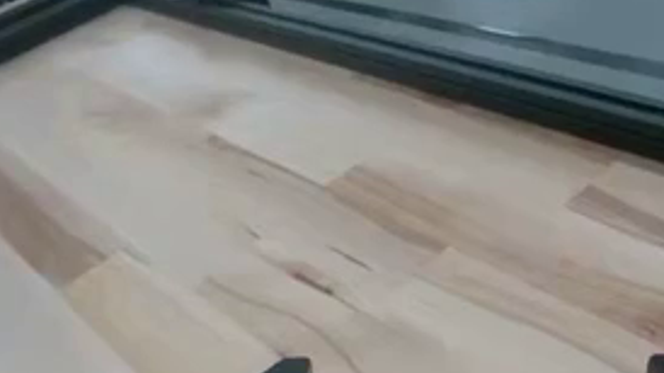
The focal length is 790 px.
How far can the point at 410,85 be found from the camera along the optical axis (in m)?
0.478

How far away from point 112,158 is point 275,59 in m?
0.135

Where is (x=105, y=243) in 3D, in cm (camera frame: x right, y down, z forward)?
(-11.9, 3.1, 42.7)

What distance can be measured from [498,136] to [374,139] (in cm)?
7.0

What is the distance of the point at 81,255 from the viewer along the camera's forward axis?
1.394ft

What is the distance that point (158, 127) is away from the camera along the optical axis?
53.0 centimetres

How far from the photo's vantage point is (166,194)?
45.1cm

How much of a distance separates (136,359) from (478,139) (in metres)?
0.200

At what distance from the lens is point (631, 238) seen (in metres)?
0.315

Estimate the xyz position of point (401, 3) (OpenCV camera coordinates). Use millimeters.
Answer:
(262, -671, 2953)

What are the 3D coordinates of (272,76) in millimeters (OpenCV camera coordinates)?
(-39, -74, 547)

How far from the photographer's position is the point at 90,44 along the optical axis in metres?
0.700

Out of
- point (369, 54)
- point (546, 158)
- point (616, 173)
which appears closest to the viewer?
point (616, 173)

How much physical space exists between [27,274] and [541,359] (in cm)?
27.7

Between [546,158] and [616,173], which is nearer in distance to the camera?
[616,173]

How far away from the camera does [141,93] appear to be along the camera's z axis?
58.4cm

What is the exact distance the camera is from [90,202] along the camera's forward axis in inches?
18.51

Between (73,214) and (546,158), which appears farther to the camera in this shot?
(73,214)

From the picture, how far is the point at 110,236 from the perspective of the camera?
1.420 ft

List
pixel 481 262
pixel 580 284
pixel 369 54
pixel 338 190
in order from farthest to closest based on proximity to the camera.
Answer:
pixel 369 54, pixel 338 190, pixel 481 262, pixel 580 284

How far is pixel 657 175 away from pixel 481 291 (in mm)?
102
